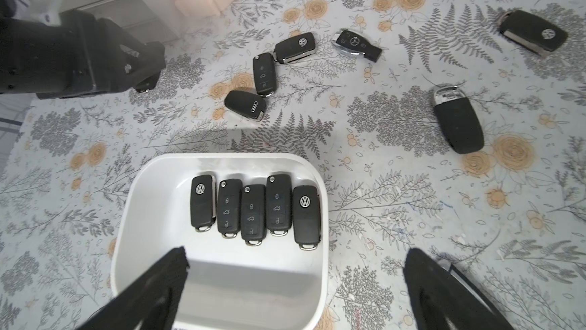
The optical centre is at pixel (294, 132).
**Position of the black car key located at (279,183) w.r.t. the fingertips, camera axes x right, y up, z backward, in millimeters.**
(-21, -11, -196)

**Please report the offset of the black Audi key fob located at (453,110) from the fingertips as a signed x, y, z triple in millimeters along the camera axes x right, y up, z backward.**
(191, 75, -178)

